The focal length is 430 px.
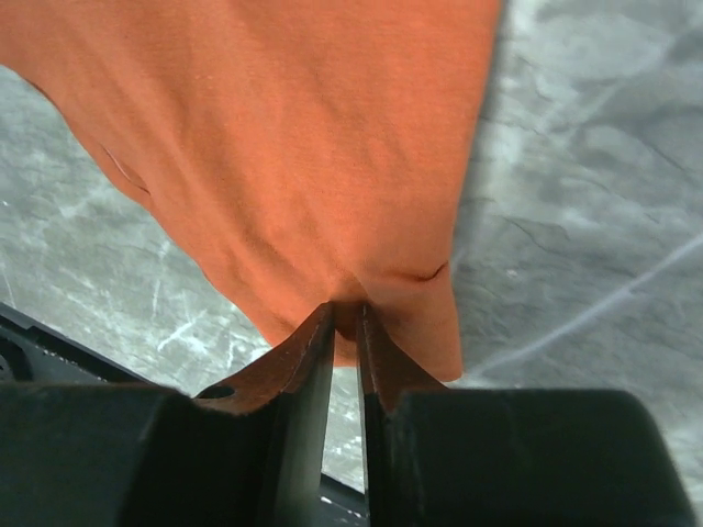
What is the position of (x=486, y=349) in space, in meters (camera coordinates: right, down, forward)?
(0.041, 0.029, 0.142)

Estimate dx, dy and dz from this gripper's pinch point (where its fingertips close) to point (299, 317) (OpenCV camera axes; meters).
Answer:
(-0.017, 0.003, 0.012)

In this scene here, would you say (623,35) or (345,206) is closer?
(623,35)

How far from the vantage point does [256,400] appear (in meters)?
0.069

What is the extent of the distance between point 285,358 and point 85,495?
0.218 ft

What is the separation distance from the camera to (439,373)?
0.148 metres

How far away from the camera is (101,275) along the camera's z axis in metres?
0.201

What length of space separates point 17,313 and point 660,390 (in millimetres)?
328

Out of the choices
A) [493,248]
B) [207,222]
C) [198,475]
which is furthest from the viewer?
[207,222]

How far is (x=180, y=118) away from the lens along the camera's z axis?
13.7 centimetres

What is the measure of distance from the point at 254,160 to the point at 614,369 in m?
0.128

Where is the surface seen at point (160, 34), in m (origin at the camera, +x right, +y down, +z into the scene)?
(-0.059, -0.067, 0.126)

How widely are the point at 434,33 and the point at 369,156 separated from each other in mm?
34

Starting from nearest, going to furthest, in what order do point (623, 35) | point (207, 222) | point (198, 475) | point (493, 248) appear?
point (198, 475)
point (623, 35)
point (493, 248)
point (207, 222)

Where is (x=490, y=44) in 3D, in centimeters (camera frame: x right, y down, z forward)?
(2.9, -4.9, 9.7)

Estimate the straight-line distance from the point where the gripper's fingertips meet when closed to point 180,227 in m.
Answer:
0.070

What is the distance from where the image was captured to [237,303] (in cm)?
17.0

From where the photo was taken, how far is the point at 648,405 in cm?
13.0

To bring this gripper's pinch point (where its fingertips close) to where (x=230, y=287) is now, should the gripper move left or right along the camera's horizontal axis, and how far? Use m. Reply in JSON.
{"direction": "left", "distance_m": 0.045}

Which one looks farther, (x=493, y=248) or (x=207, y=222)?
(x=207, y=222)

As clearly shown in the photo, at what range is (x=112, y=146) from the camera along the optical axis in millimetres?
153

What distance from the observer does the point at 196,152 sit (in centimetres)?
14.0

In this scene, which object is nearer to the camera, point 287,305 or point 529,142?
point 529,142

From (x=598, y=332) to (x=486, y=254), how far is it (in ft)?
0.130

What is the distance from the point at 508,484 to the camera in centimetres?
2.9

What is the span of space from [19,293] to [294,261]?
193 millimetres

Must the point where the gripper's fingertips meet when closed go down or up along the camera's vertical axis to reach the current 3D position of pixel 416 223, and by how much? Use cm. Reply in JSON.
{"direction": "up", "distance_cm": 2.9}
